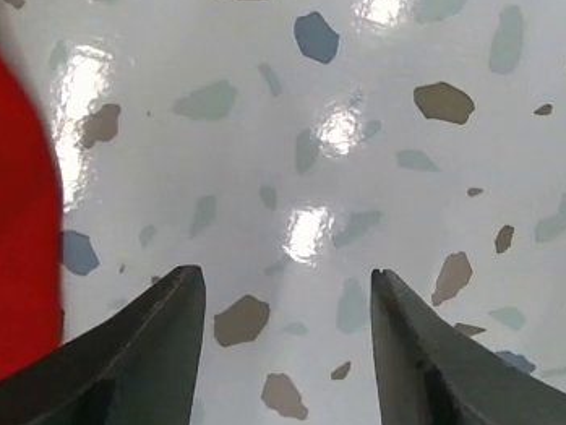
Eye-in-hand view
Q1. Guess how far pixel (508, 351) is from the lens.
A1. That's 0.229 meters.

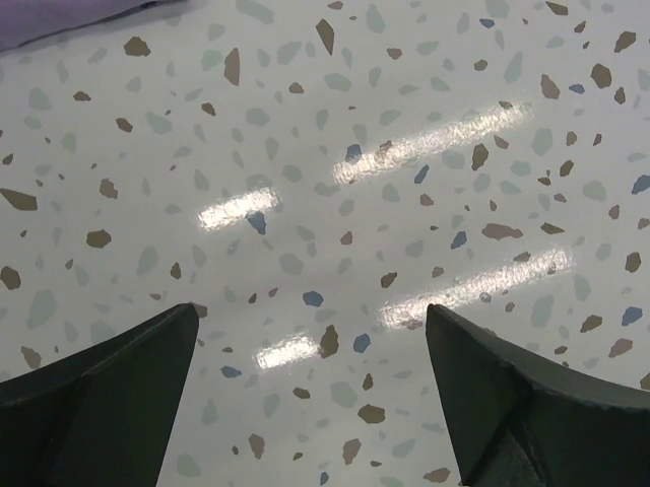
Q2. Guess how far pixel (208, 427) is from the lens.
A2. That's 0.311 meters.

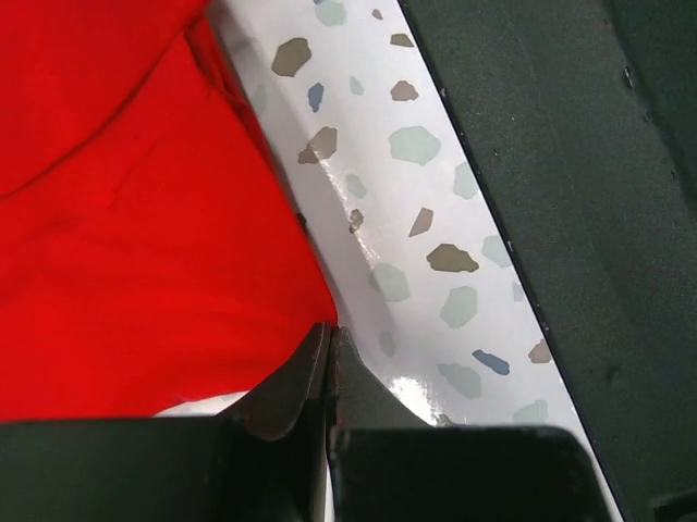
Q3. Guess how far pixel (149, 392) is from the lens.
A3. That's 0.203 meters.

